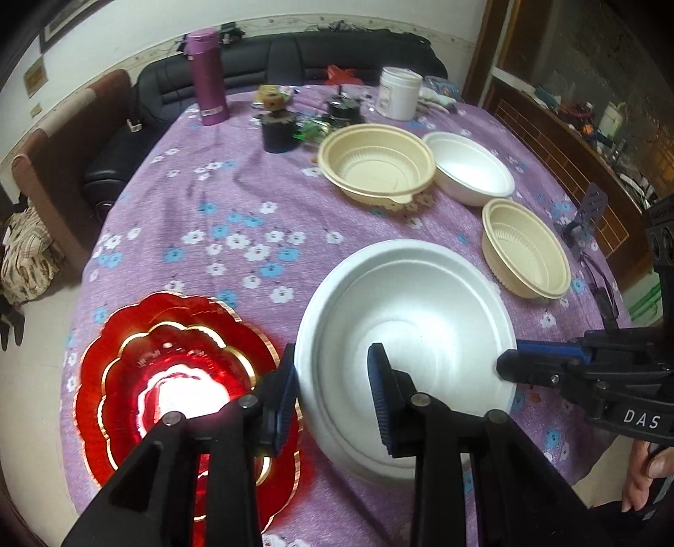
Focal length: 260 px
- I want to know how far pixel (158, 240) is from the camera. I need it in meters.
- Its depth is about 0.247 m.
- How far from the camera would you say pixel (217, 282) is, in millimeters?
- I'd estimate 233 mm.
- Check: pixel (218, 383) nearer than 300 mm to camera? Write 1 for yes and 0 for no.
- 1
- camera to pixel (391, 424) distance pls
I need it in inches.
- That's 2.9 in.
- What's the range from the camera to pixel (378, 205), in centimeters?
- Around 30.2 cm.
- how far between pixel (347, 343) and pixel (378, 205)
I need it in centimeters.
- My estimate is 20.9 cm.
